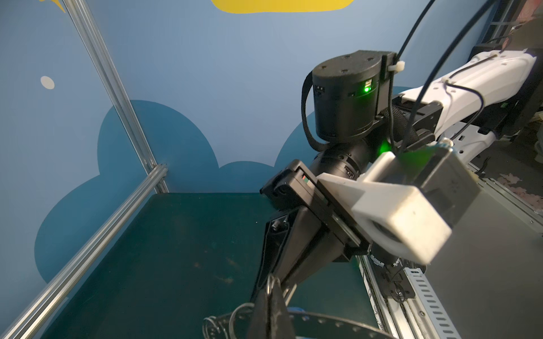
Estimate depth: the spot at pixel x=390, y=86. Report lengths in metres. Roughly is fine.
About 0.16 metres from the camera.

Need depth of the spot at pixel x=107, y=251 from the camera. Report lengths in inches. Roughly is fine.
Maybe 22 inches.

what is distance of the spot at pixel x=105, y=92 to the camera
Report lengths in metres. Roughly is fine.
The spot at pixel x=105, y=92 sits about 0.54 metres away.

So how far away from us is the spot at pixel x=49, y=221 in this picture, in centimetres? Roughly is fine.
Roughly 42 centimetres from the viewpoint.

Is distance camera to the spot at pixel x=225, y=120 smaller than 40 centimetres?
no

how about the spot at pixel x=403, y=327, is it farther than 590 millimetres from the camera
no

